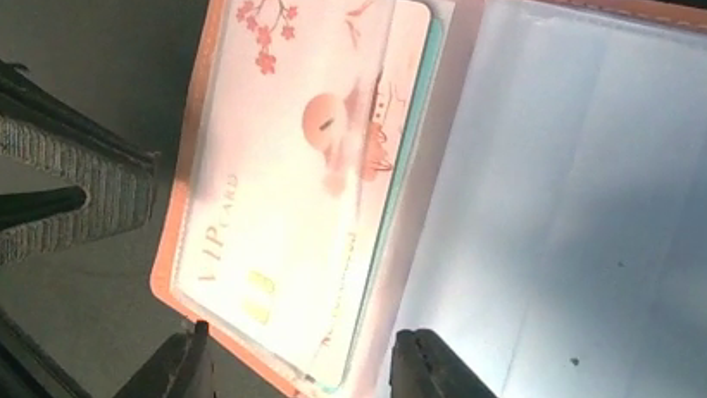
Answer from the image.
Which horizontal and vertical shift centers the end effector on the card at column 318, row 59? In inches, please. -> right 0.2, up 0.8
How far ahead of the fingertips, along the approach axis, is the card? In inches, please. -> 2.8
